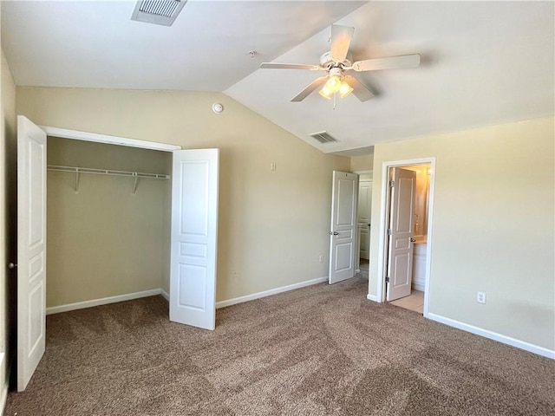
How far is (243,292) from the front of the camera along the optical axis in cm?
417

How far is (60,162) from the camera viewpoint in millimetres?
3613

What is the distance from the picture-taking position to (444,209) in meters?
3.59

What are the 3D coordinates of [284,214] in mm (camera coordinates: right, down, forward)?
(120, 106, 4578)

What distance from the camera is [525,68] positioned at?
229 centimetres

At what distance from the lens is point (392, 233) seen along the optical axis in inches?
169

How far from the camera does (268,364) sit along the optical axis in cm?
260

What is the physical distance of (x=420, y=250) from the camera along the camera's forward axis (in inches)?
196

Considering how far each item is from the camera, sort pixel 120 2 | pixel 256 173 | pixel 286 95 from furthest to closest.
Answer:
1. pixel 256 173
2. pixel 286 95
3. pixel 120 2

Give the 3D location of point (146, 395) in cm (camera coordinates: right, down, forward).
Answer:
(-101, 145, 217)

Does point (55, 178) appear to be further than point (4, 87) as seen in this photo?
Yes

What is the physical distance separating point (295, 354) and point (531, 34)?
323cm

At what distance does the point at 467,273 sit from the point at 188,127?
3881 millimetres

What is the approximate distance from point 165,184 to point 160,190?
12 centimetres

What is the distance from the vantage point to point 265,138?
4.29 m

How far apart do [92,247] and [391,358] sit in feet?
13.0

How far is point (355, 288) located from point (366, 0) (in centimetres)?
417

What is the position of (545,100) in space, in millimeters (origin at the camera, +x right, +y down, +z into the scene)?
(2489, -996, 2611)

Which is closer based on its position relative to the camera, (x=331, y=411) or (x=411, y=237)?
(x=331, y=411)

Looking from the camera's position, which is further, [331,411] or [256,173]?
[256,173]

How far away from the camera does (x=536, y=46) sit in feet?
6.82

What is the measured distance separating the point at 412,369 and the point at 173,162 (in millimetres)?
3337

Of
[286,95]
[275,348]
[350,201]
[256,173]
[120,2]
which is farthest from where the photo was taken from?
[350,201]
